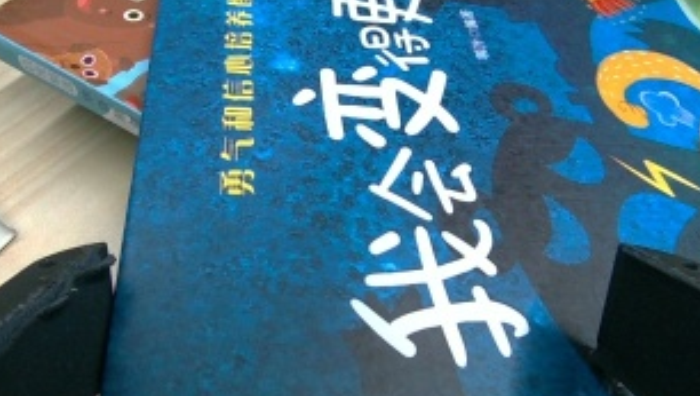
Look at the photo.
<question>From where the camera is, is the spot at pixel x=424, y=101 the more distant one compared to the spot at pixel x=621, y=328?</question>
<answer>Yes</answer>
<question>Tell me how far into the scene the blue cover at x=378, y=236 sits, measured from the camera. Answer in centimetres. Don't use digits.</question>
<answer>Nine centimetres</answer>
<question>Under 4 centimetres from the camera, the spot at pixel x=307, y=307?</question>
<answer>No</answer>
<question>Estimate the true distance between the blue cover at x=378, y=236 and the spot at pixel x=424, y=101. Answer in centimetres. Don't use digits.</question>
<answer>Four centimetres</answer>
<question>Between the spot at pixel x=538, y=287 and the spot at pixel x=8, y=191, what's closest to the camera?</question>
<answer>The spot at pixel x=538, y=287</answer>
